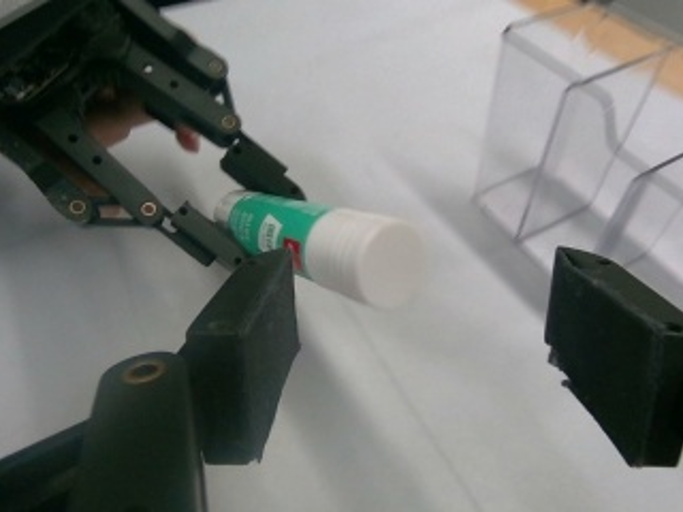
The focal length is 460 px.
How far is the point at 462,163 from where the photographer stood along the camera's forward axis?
0.298 meters

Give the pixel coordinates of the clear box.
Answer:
(634, 182)

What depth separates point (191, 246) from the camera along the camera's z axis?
177mm

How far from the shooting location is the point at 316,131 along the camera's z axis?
0.329 meters

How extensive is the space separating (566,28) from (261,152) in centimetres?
14.6

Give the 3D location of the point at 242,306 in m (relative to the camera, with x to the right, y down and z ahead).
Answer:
(-0.016, 0.008, 0.076)

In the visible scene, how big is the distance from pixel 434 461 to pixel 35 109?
188mm

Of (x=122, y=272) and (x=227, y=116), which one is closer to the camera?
(x=227, y=116)

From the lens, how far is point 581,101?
16.9 cm

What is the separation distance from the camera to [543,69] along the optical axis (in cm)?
18.1

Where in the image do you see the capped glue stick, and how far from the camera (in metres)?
(336, 248), 0.140 metres

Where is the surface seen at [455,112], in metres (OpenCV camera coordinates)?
(0.084, -0.106, 0.334)

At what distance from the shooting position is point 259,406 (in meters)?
0.074

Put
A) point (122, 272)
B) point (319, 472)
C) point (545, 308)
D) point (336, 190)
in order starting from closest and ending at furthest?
1. point (319, 472)
2. point (545, 308)
3. point (122, 272)
4. point (336, 190)

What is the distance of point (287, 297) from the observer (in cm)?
9.0

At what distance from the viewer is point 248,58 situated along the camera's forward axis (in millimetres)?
388

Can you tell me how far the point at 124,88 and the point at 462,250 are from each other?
174mm

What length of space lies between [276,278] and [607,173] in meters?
0.152

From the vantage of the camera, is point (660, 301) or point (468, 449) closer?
point (660, 301)
